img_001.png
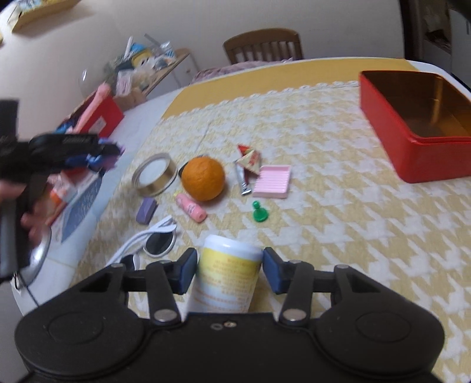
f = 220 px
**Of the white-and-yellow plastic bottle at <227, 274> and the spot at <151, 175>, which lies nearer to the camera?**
The white-and-yellow plastic bottle at <227, 274>.

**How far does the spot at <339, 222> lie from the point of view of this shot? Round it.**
20 cm.

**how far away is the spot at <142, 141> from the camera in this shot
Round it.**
48 cm.

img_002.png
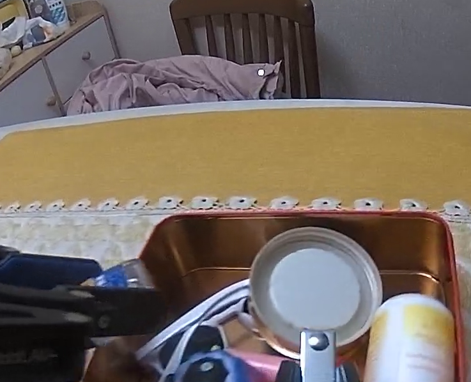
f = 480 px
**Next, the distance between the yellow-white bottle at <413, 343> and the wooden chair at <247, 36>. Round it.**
106 cm.

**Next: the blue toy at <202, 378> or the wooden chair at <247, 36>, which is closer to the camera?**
The blue toy.

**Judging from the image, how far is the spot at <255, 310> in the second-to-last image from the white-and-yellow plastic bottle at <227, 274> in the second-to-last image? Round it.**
9 cm.

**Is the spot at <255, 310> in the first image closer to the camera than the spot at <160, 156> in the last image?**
Yes.

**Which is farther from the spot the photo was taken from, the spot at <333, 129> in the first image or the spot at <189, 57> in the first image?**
The spot at <189, 57> in the first image.

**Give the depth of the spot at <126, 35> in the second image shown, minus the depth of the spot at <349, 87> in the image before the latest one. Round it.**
96 cm.

